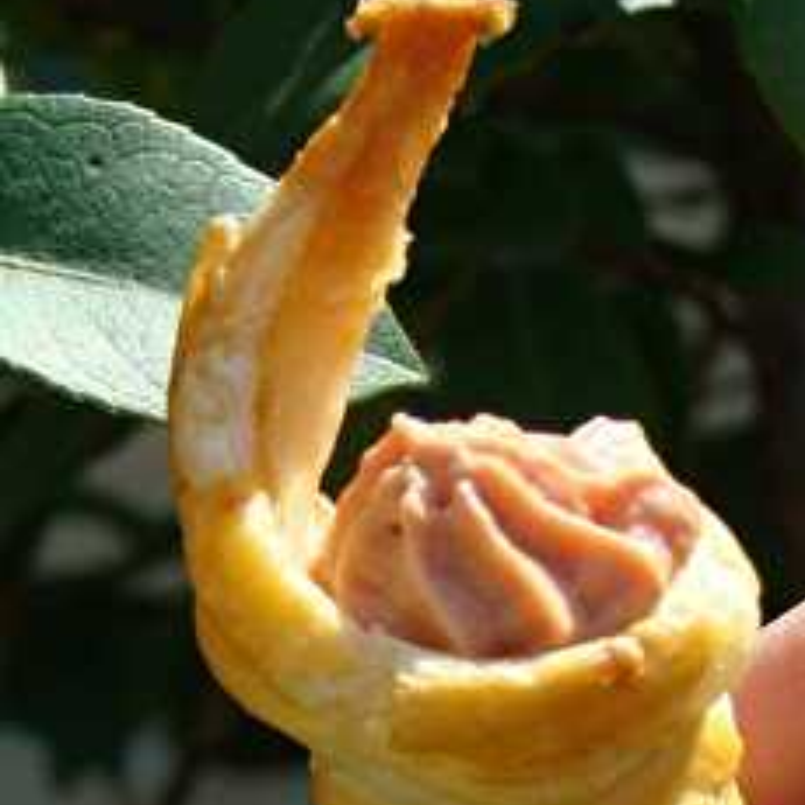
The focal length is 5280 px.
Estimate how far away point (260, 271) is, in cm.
47.2
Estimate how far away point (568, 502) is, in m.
0.472
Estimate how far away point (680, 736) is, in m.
0.469
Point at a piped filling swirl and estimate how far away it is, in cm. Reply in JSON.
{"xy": [505, 537], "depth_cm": 46.5}
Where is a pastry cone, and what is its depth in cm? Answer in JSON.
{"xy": [488, 754], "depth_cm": 45.5}
